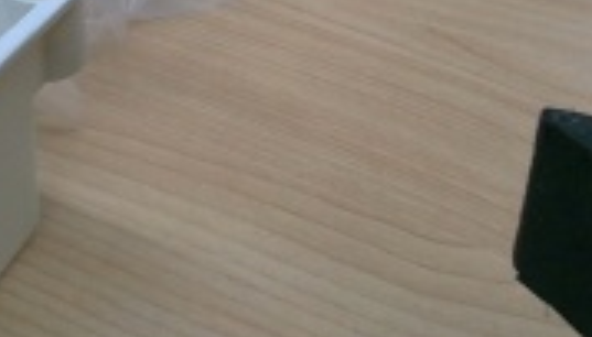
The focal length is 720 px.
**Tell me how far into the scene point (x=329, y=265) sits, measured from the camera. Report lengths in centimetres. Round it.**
22 centimeters

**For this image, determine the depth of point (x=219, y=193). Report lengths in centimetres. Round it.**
23 centimeters

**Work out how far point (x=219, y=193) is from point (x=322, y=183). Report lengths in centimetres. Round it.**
3 centimeters

